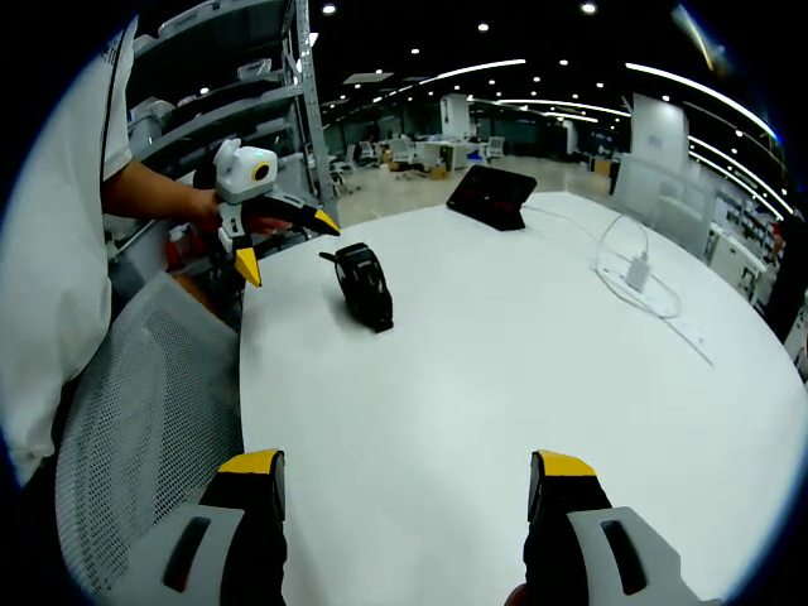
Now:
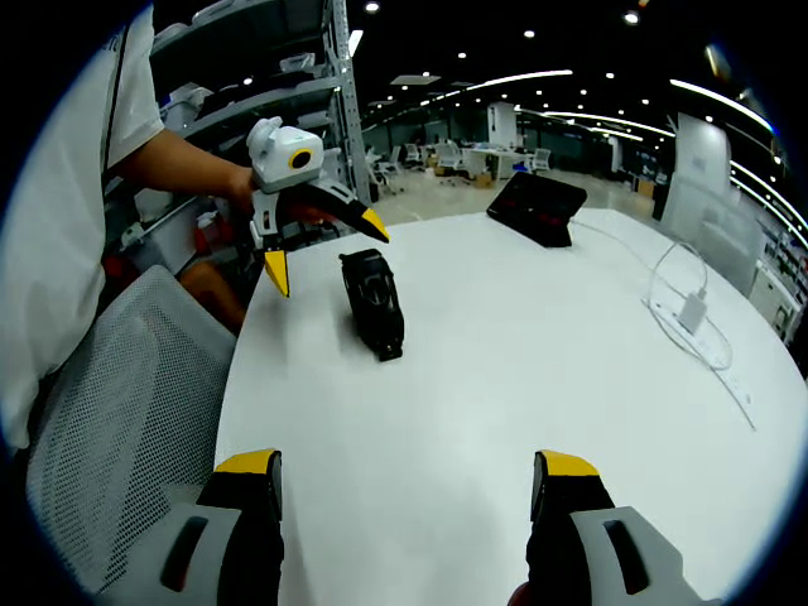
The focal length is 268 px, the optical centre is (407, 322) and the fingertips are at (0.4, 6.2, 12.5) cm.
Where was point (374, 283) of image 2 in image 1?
[367, 268]
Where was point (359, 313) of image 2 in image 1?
[352, 298]
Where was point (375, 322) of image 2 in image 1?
[368, 303]
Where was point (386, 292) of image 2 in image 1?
[377, 275]
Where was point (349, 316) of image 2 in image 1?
[342, 302]
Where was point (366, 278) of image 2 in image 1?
[359, 264]
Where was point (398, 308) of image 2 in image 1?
[386, 289]
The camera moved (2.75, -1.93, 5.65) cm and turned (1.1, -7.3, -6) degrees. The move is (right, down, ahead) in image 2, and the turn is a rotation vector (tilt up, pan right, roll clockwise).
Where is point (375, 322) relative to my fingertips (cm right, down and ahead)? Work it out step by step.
Same point in image 1: (368, 303)
Lens distortion: small
Corrected for the turn = (368, 303) rotated by (-1.1, 7.3, 6) degrees = (404, 306)
Disparity in x = 404 - 375 = 29 px
Pixels from centre = 404 - 407 = -3 px
Depth = (focal length × move right - pixels from centre × move ahead) / disparity = (268 × 2.75 - (-3) × 5.65) / 29 = (737 - (-16.95)) / 29 = 753.95 / 29 = 26.0 cm
Right of the camera = (x - centre x) × depth / focal length = (375 - 407) × 26.0 / 268 = -3.1 cm
Down from the camera = (y - centre y) × depth / focal length = (322 - 322) × 26.0 / 268 = 0.0 cm
Offset = (right, down, depth) - fingertips = (-3.1, 0.0, 26.0) - (0.4, 6.2, 12.5) = (-3.5, -6.2, 13.5) cm
Would closing now pinch that exact spot? no
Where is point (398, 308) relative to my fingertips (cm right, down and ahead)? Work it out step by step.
Same point in image 1: (386, 289)
Lens distortion: small
Corrected for the turn = (386, 289) rotated by (-1.1, 7.3, 6) degrees = (423, 294)
Disparity in x = 423 - 398 = 25 px
Pixels from centre = 423 - 407 = 16 px
Depth = (focal length × move right - pixels from centre × move ahead) / disparity = (268 × 2.75 - 16 × 5.65) / 25 = (737 - 90.4) / 25 = 646.6 / 25 = 25.9 cm
Right of the camera = (x - centre x) × depth / focal length = (398 - 407) × 25.9 / 268 = -0.9 cm
Down from the camera = (y - centre y) × depth / focal length = (308 - 322) × 25.9 / 268 = -1.4 cm
Offset = (right, down, depth) - fingertips = (-0.9, -1.4, 25.9) - (0.4, 6.2, 12.5) = (-1.3, -7.6, 13.4) cm
Would closing now pinch that exact spot? no
